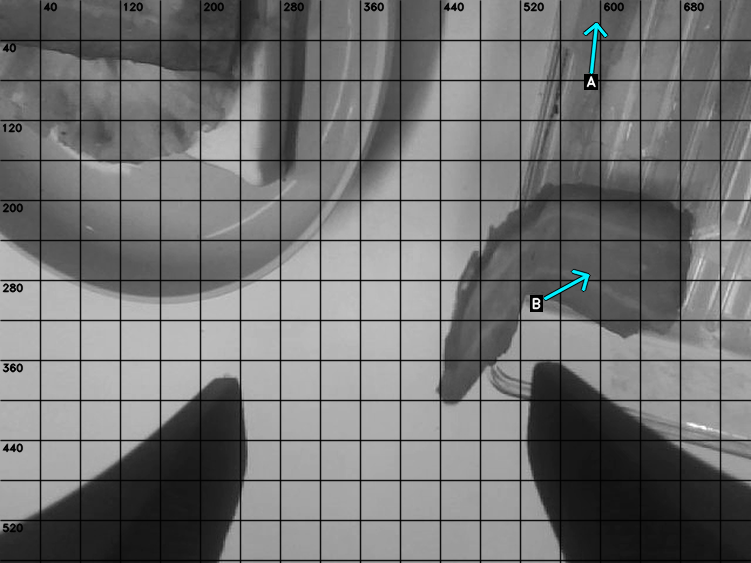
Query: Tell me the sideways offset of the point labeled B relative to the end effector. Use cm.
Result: Right 6.4 cm
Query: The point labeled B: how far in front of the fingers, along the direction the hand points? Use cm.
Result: 7.6 cm
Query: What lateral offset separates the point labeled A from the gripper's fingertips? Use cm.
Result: Right 5.7 cm
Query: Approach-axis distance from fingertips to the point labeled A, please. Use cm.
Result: 7.8 cm
